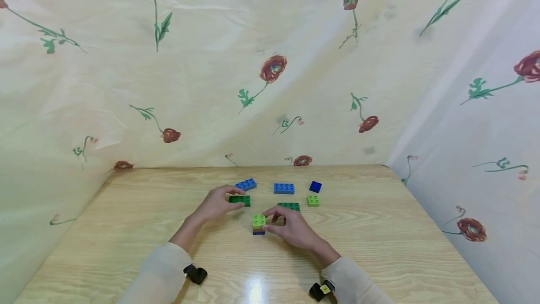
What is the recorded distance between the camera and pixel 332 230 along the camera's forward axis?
543 millimetres

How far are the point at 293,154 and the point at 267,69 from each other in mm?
334

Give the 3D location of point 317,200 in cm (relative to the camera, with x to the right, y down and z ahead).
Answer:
(16.0, 15.9, 59.2)

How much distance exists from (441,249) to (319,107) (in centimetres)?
50.6

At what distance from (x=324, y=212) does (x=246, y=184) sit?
9.93 inches

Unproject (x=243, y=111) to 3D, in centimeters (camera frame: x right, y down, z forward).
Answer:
(-5.4, -12.7, 56.2)

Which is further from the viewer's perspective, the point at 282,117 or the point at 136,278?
the point at 282,117

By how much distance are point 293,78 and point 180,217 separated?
51.7 cm

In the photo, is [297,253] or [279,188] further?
[279,188]

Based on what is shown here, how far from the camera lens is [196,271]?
1.365 feet

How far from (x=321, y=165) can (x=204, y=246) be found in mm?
489

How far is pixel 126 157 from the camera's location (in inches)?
26.53

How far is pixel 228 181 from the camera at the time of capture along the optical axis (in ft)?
2.205

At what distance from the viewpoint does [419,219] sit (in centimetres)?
56.2

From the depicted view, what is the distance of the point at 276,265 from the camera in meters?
0.470

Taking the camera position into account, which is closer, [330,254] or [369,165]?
[330,254]

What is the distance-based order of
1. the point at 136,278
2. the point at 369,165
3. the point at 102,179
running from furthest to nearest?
the point at 369,165
the point at 102,179
the point at 136,278

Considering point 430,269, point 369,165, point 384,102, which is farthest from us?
point 369,165

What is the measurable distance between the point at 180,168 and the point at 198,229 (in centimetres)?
35.1

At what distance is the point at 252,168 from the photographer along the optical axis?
0.737 meters

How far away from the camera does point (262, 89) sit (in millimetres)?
513

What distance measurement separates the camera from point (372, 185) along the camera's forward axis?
2.128 feet

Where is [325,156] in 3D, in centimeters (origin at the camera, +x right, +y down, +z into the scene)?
(22.5, 1.7, 71.8)
